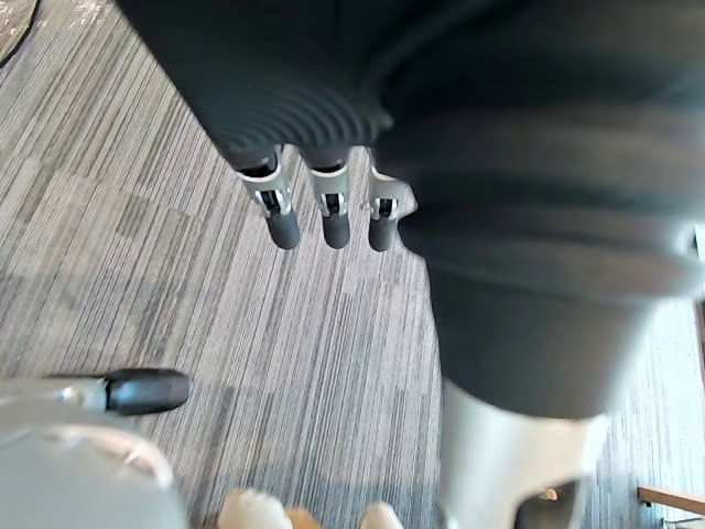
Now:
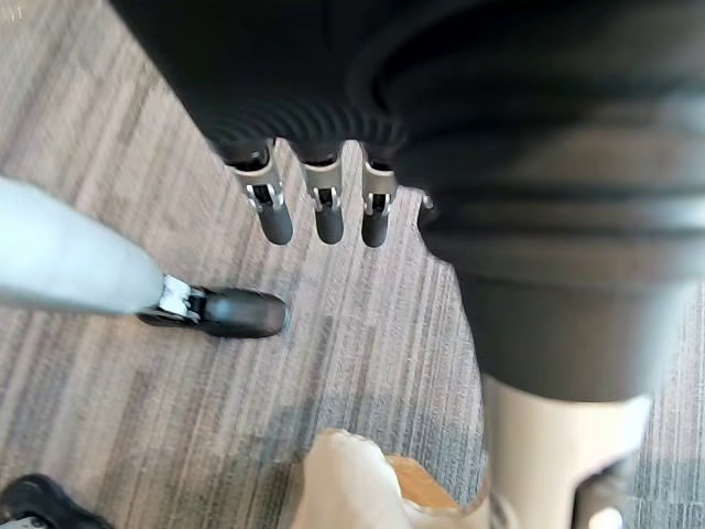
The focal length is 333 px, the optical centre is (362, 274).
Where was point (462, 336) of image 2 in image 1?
[348, 396]
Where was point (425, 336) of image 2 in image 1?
[318, 398]
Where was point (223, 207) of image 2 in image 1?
[127, 286]
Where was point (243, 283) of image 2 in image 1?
[146, 361]
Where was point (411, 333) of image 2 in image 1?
[305, 396]
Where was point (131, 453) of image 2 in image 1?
out of view
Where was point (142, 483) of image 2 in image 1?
out of view
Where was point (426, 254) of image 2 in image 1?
[319, 326]
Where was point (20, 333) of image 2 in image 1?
out of view
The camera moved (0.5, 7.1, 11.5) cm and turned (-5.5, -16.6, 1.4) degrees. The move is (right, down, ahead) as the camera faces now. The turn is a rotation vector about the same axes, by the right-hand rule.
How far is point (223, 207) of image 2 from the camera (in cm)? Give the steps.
Same point in image 1: (127, 286)
Lens distortion: small
With the camera's turn undone = (127, 286) rotated by (5.5, 16.6, -1.4) degrees = (250, 258)
Parallax in y = 258 - 207 = 51 px
Pixels from centre = 258 - 274 = -16 px
Depth = (focal length · move down - pixels from centre · move ahead) / parallax = (333 · 7.1 - (-16) · 11.5) / 51 = (2364.3 - (-184)) / 51 = 2548.3 / 51 = 50.0 cm
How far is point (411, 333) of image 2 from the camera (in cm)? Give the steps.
Same point in image 1: (305, 396)
Lens distortion: small
With the camera's turn undone = (305, 396) rotated by (5.5, 16.6, -1.4) degrees = (405, 360)
Parallax in y = 360 - 333 = 27 px
Pixels from centre = 360 - 274 = 86 px
Depth = (focal length · move down - pixels from centre · move ahead) / parallax = (333 · 7.1 - 86 · 11.5) / 27 = (2364.3 - 989) / 27 = 1375.3 / 27 = 50.9 cm
